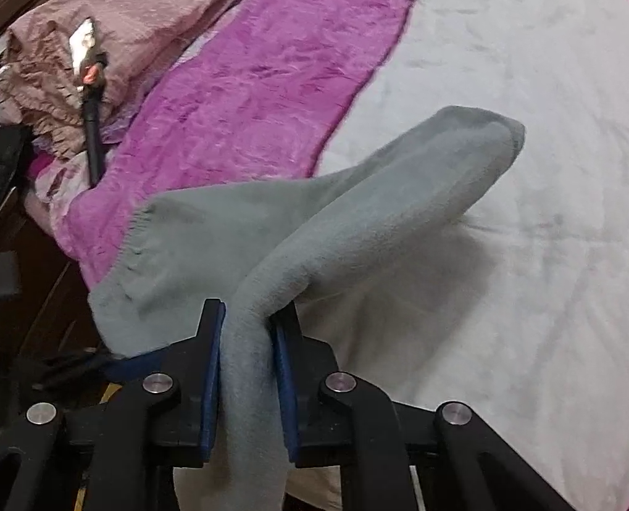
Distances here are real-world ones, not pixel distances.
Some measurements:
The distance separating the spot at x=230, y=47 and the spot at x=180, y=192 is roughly fourteen inches.
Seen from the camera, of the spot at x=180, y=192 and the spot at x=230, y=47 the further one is the spot at x=230, y=47.
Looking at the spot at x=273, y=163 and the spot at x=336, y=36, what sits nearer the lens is the spot at x=273, y=163.
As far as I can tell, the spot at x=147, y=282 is twelve inches from the camera.
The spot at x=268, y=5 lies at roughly twenty-three inches from the camera.
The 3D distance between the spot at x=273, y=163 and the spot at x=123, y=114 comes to sixteen inches.
